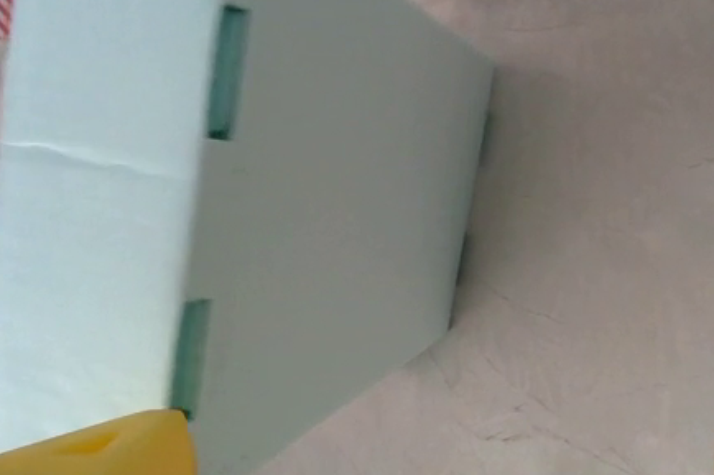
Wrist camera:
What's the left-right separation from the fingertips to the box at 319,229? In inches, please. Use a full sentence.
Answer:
The arm's lateral step to align the jaws with the box at 319,229 is 1.2 inches to the left.
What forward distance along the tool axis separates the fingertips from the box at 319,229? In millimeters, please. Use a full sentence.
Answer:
The along-axis distance from the fingertips to the box at 319,229 works out to 59 millimeters.
